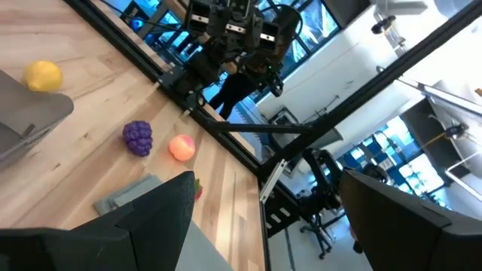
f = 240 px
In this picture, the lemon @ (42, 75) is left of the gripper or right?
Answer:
Left.
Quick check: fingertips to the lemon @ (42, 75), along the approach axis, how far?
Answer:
Roughly 0.245 m.
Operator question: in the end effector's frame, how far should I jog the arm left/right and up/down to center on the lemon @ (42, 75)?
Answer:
Left by 0.289 m / up by 0.023 m.
